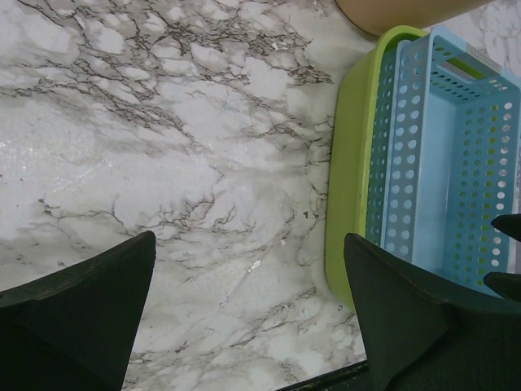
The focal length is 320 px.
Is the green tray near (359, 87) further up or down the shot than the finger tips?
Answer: up
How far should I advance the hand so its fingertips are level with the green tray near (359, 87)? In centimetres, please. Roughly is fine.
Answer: around 24 centimetres
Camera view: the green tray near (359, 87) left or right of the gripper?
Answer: right
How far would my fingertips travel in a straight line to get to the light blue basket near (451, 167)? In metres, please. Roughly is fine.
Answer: around 0.43 metres
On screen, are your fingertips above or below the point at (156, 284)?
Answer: above
